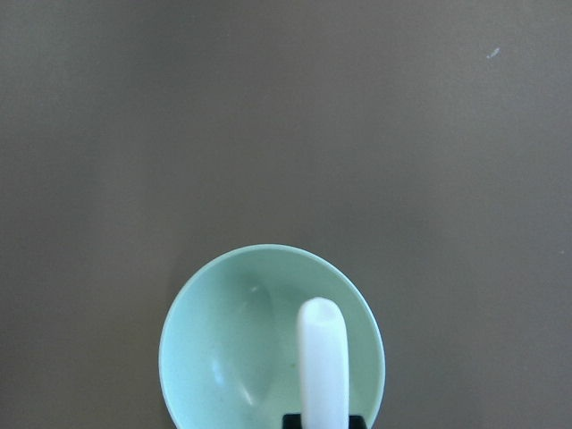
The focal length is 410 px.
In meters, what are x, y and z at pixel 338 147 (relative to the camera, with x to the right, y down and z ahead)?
(0.038, -0.049, 0.307)

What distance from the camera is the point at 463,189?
0.286 meters

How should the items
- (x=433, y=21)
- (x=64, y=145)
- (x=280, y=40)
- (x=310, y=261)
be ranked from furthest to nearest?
1. (x=64, y=145)
2. (x=280, y=40)
3. (x=433, y=21)
4. (x=310, y=261)

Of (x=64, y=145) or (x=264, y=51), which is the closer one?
(x=264, y=51)

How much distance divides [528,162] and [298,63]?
0.592ft

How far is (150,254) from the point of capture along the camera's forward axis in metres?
0.322

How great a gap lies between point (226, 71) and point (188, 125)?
0.054 meters

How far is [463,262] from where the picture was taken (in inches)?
11.01

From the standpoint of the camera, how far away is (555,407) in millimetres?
258

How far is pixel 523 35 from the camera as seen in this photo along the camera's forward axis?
29.4 cm

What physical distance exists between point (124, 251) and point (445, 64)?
0.282 meters

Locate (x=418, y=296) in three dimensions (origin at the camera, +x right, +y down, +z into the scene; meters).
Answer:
(0.090, 0.057, 0.282)

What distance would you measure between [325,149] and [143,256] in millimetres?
164

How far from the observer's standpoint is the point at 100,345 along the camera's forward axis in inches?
12.57

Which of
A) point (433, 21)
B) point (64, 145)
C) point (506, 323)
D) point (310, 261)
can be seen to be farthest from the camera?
point (64, 145)

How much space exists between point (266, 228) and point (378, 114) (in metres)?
0.118

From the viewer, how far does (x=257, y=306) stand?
0.292 meters

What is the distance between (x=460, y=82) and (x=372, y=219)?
0.117 m

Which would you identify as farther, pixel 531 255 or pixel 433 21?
pixel 433 21

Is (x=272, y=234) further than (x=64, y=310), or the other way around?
(x=64, y=310)

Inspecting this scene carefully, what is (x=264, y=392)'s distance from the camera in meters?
0.287

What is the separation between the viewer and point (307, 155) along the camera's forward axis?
0.310 m

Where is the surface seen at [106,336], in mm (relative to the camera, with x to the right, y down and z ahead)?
(-139, 95, 319)
